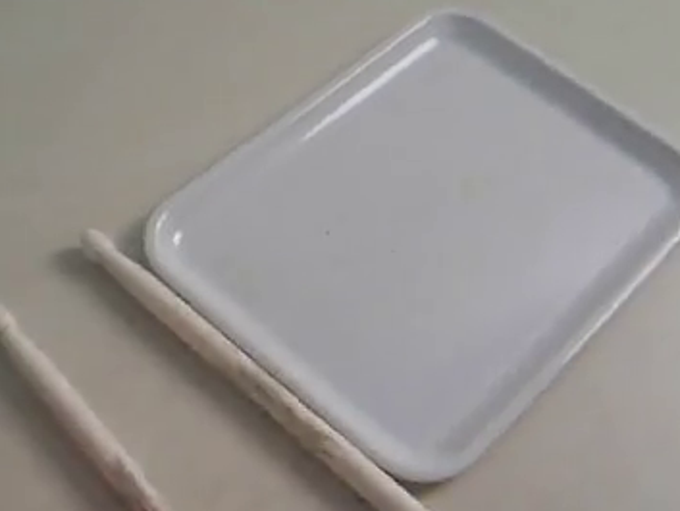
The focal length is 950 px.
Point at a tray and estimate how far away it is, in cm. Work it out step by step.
Location: (428, 234)
Opposite edges: (301, 104), (572, 352)
Size in pixels = √((572 − 301)² + (352 − 104)²) = 367 px
Physical size ≈ 19.7 cm
Depth = focal length × physical size / size in pixels = 950 × 19.7 / 367 = 51.0 cm
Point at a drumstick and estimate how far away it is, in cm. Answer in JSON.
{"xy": [318, 436], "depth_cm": 41.5}
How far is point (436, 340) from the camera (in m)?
0.450
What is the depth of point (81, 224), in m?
0.465
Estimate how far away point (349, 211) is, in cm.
48.3
